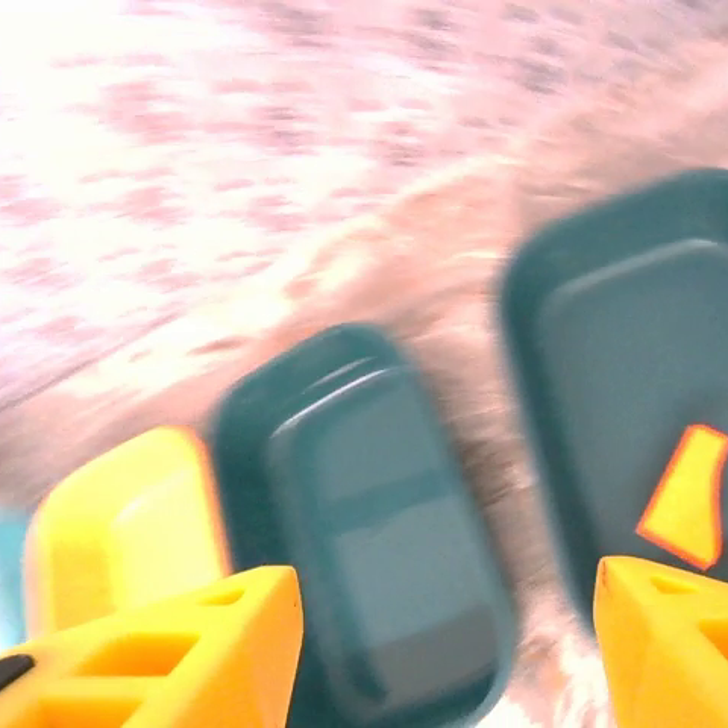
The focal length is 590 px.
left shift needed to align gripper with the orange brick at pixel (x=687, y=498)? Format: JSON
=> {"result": false}
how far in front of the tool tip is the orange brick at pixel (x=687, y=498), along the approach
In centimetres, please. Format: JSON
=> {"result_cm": 18.0}
